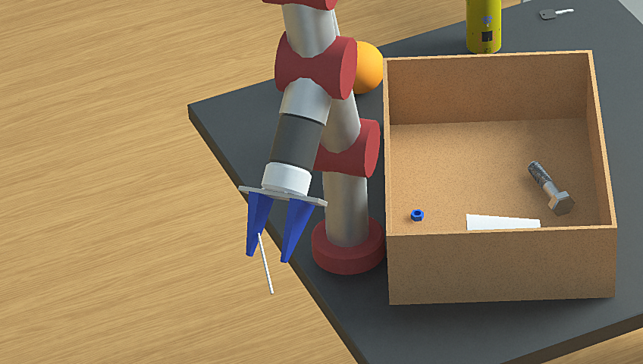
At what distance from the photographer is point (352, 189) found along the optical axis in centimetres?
307.4

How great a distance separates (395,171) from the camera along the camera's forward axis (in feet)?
10.856

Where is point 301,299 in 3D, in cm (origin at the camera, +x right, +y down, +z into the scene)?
(-3.9, 22.8, 449.4)

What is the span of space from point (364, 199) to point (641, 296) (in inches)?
15.39

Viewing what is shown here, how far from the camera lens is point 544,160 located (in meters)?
3.311

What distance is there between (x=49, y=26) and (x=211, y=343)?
46.00 inches

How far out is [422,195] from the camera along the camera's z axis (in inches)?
128.49

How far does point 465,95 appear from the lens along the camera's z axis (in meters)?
3.361

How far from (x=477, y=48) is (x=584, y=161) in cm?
30.8

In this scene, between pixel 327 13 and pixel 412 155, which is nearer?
pixel 327 13

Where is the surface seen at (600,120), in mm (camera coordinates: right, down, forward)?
(383, -84, 3184)

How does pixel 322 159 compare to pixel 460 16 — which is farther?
pixel 460 16

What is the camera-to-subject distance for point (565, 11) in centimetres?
360.2

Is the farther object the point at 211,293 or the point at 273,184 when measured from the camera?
the point at 211,293

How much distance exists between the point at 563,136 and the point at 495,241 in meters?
0.383

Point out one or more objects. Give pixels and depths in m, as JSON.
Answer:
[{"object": "key", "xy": [552, 14], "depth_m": 3.598}]

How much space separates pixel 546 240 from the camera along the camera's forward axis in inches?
118.80

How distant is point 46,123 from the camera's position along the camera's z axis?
196.38 inches
